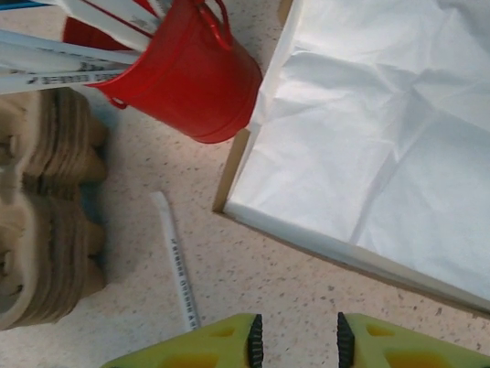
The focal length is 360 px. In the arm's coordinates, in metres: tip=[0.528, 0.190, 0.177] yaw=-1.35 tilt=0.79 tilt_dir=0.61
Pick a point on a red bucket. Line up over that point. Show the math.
Red bucket: at (187, 76)
Spot straight below the gripper: (385, 305)
Offset right in the picture ~ -0.106 m
Offset up in the picture ~ 0.148 m
Picture right, in the arm's axes = (cos(yaw), sin(yaw)) = (cos(-1.35), sin(-1.35)) = (0.219, -0.976)
Picture up, in the arm's axes = (-sin(yaw), cos(yaw)) = (0.976, 0.219)
Move = offset right * picture right + offset up * picture up = -0.106 * (0.219, -0.976) + 0.148 * (0.976, 0.219) = (0.121, 0.136) m
New position = tip + move = (0.528, 0.190) + (0.121, 0.136) = (0.649, 0.326) m
Distance to move = sqrt(0.121**2 + 0.136**2) = 0.182 m
Lined up before the move (within 0.02 m)? 0.182 >= 0.02, so no
